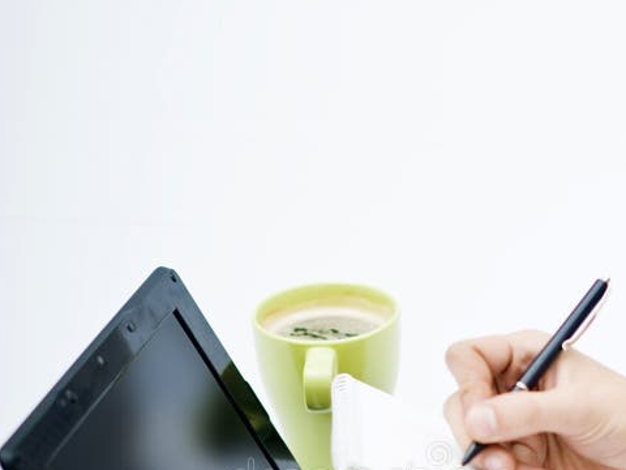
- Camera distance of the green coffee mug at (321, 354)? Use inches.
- 39.0 in
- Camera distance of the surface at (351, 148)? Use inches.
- 53.8 in
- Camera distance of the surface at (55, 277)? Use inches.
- 51.0 in
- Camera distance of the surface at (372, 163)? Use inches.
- 53.7 in
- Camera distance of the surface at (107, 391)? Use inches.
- 33.9 in
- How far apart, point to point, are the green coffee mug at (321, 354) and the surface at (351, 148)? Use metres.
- 0.412 m
